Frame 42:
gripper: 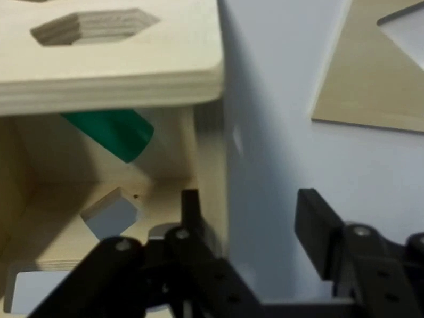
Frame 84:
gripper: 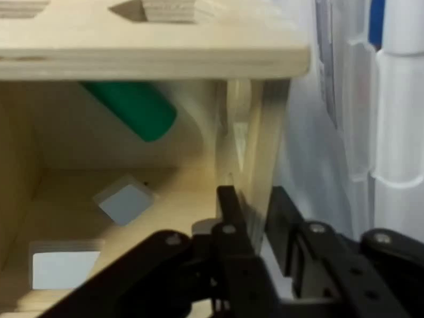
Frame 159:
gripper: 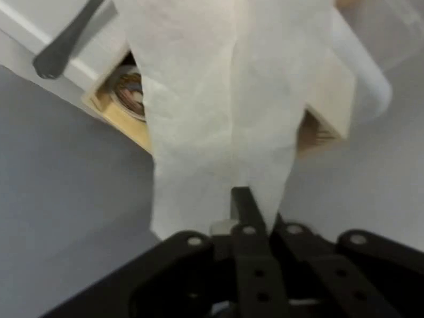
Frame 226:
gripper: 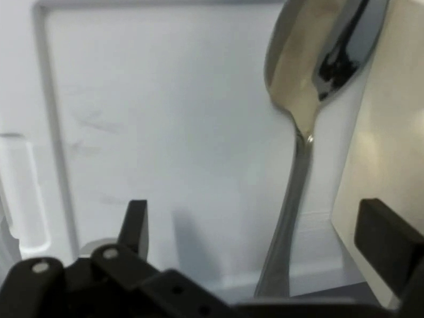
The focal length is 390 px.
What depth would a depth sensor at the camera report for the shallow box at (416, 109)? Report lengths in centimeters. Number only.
15.6
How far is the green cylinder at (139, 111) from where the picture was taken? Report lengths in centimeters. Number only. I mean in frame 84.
24.0
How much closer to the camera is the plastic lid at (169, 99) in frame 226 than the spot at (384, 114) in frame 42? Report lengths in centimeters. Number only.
9.0
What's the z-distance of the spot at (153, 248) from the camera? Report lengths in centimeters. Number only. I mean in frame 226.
20.7
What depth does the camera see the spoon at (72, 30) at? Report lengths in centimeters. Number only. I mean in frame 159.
30.0
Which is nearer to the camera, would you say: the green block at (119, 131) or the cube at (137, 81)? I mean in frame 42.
cube
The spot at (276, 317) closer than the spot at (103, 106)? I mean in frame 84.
Yes.
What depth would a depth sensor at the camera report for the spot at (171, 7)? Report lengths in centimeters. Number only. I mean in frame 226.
14.5
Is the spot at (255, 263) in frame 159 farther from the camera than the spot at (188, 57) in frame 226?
No.
